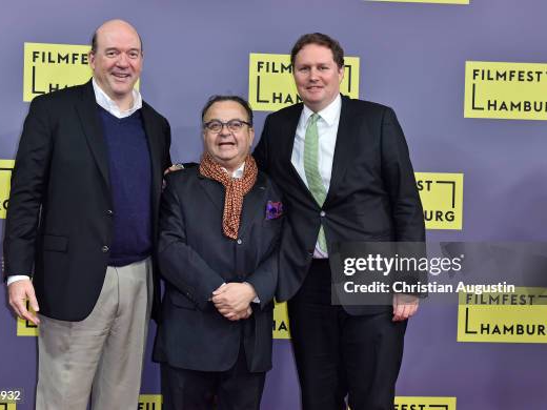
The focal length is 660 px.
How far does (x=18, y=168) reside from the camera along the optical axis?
203cm

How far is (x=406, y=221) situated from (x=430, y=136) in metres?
0.87

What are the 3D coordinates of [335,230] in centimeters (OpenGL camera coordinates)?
(20, -8, -211)

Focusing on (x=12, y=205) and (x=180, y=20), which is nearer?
(x=12, y=205)

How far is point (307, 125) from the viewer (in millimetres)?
2215

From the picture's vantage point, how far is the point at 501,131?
2896mm

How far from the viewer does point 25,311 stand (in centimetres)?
204

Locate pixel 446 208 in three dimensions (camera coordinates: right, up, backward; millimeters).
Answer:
(757, -16, -2893)

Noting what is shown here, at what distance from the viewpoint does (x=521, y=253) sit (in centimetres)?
292

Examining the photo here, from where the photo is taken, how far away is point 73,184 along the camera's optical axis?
2059 mm

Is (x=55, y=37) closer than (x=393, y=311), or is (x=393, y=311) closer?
(x=393, y=311)

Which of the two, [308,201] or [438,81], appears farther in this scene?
[438,81]

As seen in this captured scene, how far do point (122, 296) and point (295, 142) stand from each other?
2.51ft

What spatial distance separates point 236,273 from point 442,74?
55.8 inches

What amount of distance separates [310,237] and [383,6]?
4.10ft

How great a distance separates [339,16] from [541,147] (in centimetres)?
106

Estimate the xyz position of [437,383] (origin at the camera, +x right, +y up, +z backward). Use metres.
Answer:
(0.73, -0.80, -2.96)

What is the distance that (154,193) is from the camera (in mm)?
2135

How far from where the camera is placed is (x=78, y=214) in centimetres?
206

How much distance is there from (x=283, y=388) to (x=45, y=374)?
3.76 feet

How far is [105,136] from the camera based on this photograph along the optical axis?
6.91 ft
